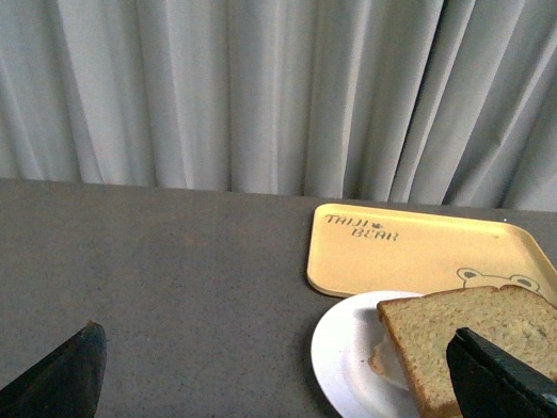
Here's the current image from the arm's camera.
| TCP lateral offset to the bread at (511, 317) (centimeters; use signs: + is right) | +22.9 |
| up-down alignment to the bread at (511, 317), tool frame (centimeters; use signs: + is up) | -16.3 |
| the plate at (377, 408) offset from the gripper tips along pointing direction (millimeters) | 169 |
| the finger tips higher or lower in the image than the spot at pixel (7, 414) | higher |
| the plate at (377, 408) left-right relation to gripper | right |
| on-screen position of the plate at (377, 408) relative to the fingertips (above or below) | below |
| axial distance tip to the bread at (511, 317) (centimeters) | 20.8 |
